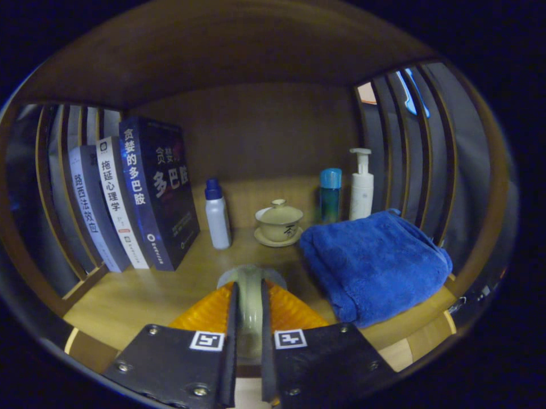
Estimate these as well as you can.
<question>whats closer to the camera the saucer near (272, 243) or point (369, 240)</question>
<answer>point (369, 240)</answer>
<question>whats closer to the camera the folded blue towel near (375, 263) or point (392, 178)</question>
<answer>the folded blue towel near (375, 263)</answer>
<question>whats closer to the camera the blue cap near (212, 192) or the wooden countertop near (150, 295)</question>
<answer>the wooden countertop</answer>
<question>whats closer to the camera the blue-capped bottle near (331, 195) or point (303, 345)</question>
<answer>point (303, 345)</answer>
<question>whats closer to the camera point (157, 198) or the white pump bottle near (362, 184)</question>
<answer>point (157, 198)</answer>
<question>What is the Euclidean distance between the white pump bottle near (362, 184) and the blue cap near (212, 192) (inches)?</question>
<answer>10.4in</answer>
